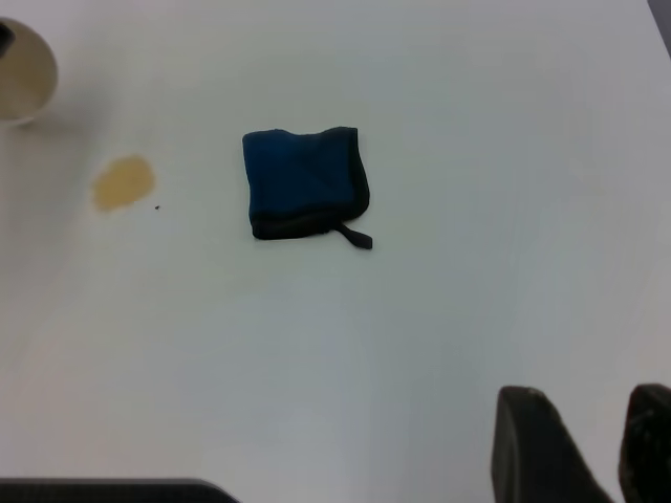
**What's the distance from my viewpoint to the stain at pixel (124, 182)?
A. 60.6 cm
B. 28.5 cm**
A

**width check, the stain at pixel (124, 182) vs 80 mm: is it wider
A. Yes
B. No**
B

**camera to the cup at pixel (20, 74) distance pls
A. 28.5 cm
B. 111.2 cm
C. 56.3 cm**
C

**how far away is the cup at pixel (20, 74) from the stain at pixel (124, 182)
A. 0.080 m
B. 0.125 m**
B

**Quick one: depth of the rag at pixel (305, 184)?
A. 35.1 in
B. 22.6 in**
B

